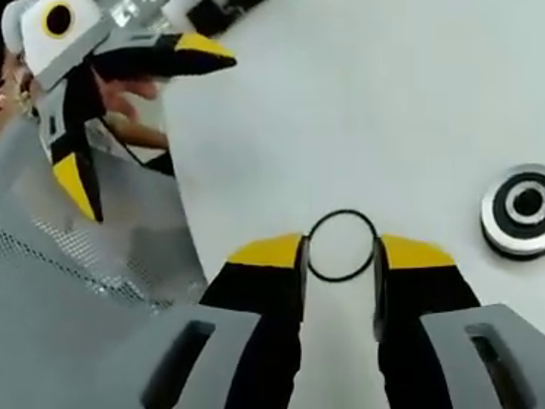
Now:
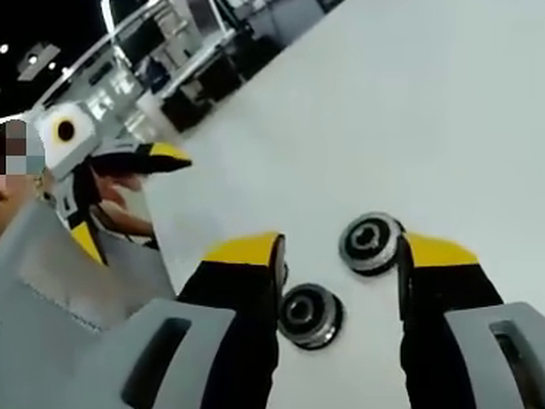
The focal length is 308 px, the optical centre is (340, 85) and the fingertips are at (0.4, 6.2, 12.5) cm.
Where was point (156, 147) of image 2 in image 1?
[185, 39]
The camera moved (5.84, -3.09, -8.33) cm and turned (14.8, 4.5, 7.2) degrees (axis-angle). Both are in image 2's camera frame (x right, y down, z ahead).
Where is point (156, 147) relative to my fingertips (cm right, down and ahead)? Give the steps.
Match in image 1: (185, 39)
Lens distortion: too large to triangulate
Depth: about 27.2 cm
Right of the camera: about -18.9 cm
Down from the camera: about 6.4 cm
Offset = (right, down, depth) - fingertips = (-18.9, 6.4, 27.2) - (0.4, 6.2, 12.5) = (-19.3, 0.2, 14.7) cm
Would closing now pinch that exact spot? no
